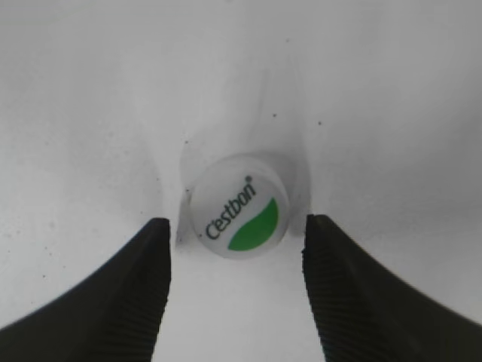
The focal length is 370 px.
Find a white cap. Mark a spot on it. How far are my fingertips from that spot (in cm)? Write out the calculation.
Where the fingertips would meet: pixel (239, 244), depth ~ 12.1 cm
White cap: pixel (238, 204), depth ~ 10.4 cm
Forward = object depth - fingertip depth = 10.4 - 12.1 = -1.7 cm
Right of the fingertips ~ 0.0 cm
Down from the fingertips ~ -1.5 cm
Straight-line distance = sqrt(forward**2 + right**2 + down**2) = sqrt((-1.7)**2 + 0.0**2 + (-1.5)**2) = 2.3 cm
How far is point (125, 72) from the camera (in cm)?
10.8
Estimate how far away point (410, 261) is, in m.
0.123
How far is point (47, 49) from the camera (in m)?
0.107
